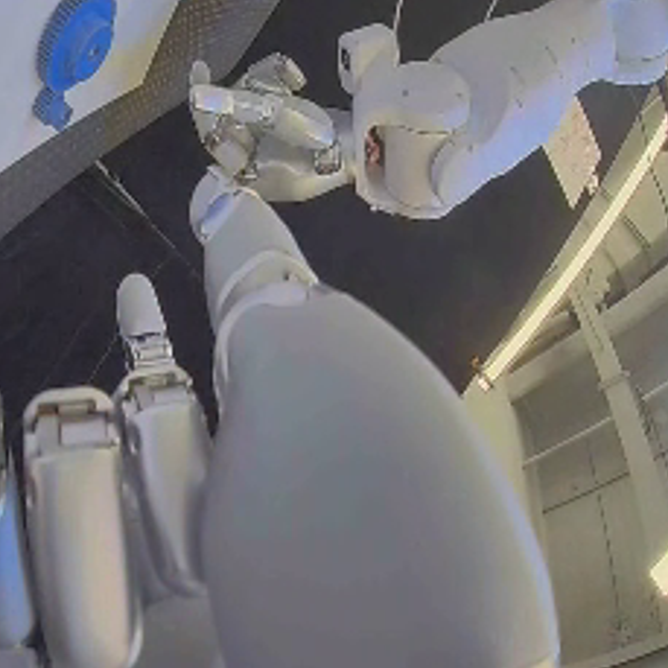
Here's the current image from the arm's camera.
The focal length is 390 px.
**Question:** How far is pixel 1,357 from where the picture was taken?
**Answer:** 55cm

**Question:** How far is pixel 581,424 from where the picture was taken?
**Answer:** 258cm

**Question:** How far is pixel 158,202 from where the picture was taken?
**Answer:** 86cm

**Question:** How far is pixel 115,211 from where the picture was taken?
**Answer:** 80cm

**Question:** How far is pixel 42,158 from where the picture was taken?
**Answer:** 24cm

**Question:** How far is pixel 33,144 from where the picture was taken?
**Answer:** 21cm

